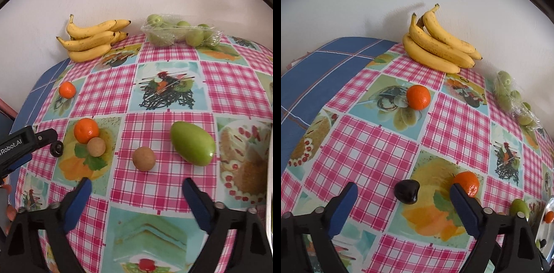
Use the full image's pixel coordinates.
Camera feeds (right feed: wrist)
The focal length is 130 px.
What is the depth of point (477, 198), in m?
0.157
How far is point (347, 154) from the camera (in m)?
0.160
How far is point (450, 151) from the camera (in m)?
0.182
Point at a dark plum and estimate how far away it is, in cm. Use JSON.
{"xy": [407, 191], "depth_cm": 13.1}
